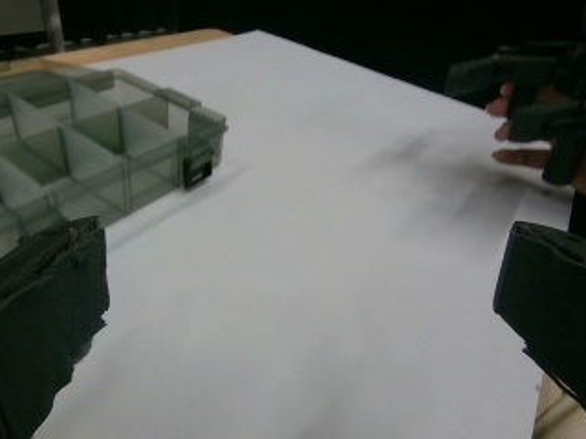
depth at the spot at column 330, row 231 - 29cm
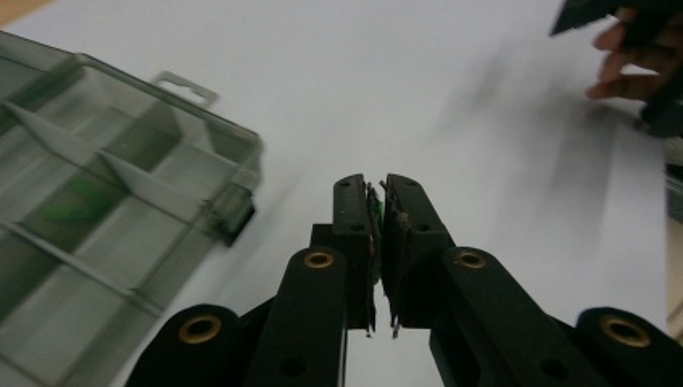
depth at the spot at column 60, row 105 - 21cm
